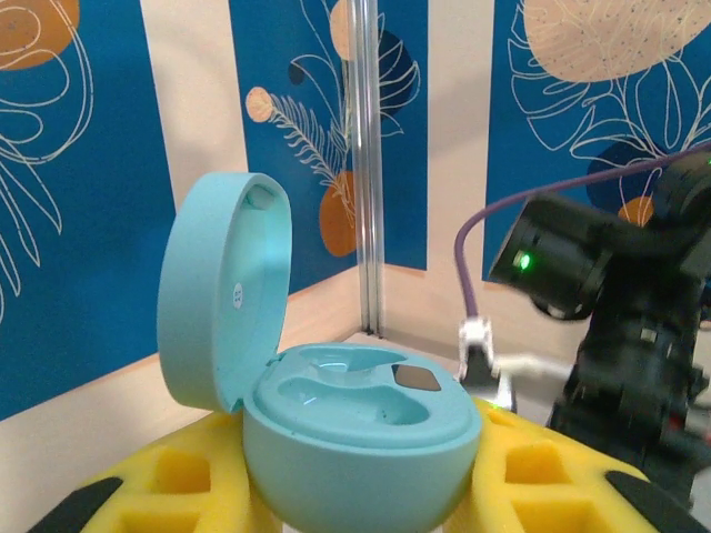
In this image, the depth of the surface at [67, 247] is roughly 18 in.
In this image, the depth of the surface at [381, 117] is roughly 32 in.
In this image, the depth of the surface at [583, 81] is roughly 24 in.
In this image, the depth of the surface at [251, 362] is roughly 3 in.
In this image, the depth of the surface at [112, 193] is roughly 20 in.
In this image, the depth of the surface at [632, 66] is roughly 22 in.
